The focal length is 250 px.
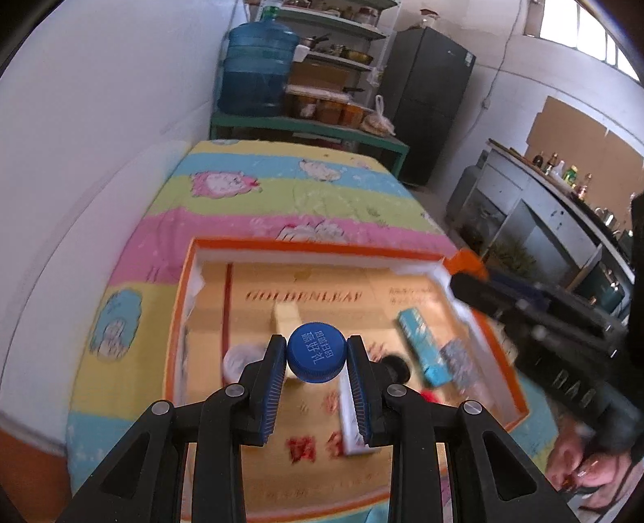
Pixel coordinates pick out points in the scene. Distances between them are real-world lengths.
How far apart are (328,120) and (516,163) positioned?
0.968m

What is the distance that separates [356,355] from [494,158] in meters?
1.526

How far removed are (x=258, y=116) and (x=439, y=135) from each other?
5.680 ft

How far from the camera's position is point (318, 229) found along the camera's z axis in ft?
1.079

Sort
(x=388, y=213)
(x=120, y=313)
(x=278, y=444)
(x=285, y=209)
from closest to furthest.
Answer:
(x=278, y=444) → (x=120, y=313) → (x=285, y=209) → (x=388, y=213)

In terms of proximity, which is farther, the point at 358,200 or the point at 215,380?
the point at 358,200

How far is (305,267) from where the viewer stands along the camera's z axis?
26.5 centimetres

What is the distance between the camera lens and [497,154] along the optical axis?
106.2cm

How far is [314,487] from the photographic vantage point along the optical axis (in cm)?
11.4

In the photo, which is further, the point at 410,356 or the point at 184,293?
the point at 410,356

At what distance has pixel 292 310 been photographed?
190 millimetres

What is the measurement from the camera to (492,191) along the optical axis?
115.6 centimetres

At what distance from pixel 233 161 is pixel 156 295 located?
1.138ft

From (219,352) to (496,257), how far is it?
140.4cm

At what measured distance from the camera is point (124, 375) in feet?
0.429

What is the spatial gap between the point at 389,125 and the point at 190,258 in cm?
106.5

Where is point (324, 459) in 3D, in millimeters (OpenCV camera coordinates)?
(2, 134, 131)

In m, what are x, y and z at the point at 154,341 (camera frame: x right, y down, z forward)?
(-0.133, 0.061, 0.161)

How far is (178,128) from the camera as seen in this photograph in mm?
396

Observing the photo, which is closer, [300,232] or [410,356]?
[410,356]

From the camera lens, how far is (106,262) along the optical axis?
190mm

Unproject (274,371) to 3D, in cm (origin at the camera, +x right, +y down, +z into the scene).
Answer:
(-1.9, 4.3, 9.0)

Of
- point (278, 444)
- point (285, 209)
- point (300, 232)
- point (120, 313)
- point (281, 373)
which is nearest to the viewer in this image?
point (281, 373)
